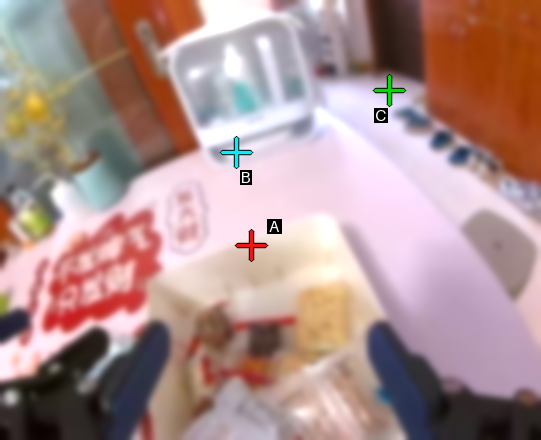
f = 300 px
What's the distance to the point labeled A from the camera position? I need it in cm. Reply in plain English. From where the picture was taken, the point labeled A is about 36.0 cm away.
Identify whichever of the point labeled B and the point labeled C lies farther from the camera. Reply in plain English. Of the point labeled B and the point labeled C, the more remote from the camera is the point labeled C.
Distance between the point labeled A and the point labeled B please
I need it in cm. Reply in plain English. The real-world distance between the point labeled A and the point labeled B is approximately 32.0 cm.
